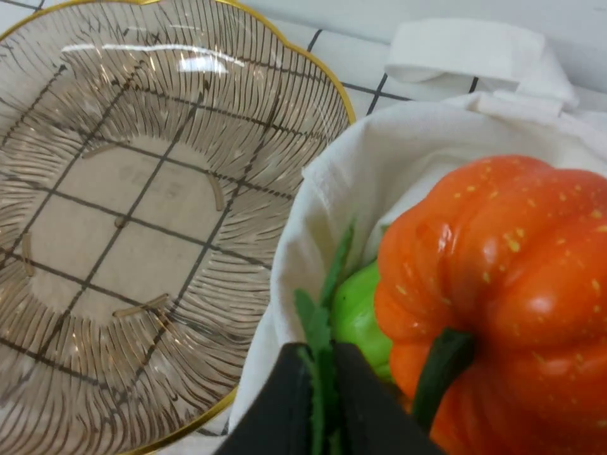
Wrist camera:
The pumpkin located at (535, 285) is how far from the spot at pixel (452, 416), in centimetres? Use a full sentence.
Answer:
The estimated distance from the pumpkin located at (535, 285) to the spot at pixel (452, 416) is 4.4 centimetres.
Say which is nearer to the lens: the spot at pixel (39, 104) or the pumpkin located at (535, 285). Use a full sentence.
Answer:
Comparing the spot at pixel (39, 104) and the pumpkin located at (535, 285), the smaller distance from the camera belongs to the pumpkin located at (535, 285).
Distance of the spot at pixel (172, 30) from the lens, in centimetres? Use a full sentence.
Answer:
Measured from the camera, the spot at pixel (172, 30) is 35.2 centimetres away.
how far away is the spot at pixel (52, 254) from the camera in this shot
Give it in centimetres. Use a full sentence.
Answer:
Along the camera's viewing axis, the spot at pixel (52, 254) is 29.2 centimetres out.
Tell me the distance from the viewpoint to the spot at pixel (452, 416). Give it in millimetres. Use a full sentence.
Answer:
In camera coordinates, the spot at pixel (452, 416) has a depth of 162 millimetres.
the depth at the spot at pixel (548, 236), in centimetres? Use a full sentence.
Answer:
The camera is separated from the spot at pixel (548, 236) by 15.1 centimetres.
